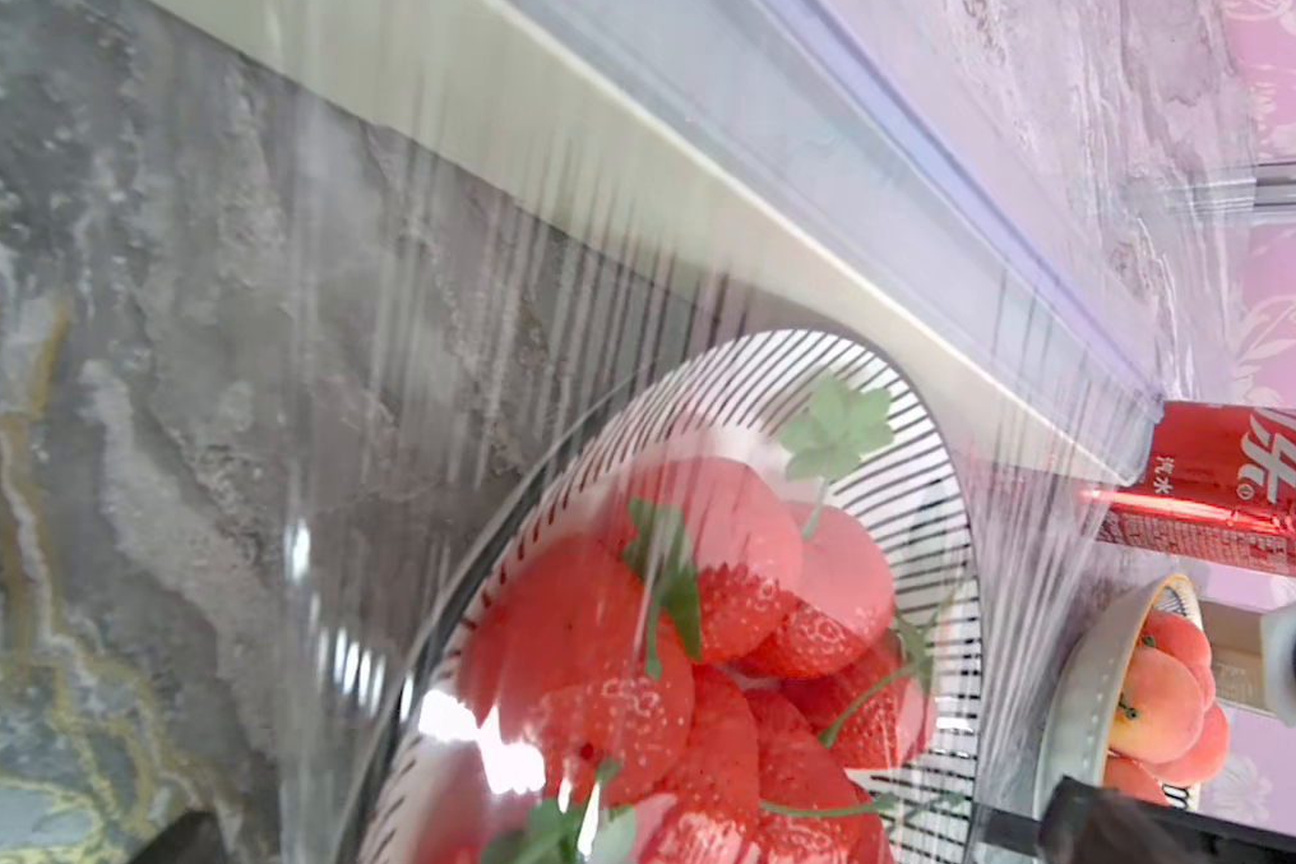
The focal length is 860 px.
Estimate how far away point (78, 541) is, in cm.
12.0
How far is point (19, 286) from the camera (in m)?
0.11
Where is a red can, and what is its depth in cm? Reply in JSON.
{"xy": [1264, 485], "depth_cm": 34.8}
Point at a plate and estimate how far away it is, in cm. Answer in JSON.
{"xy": [720, 406], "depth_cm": 17.9}
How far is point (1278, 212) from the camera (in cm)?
77.3
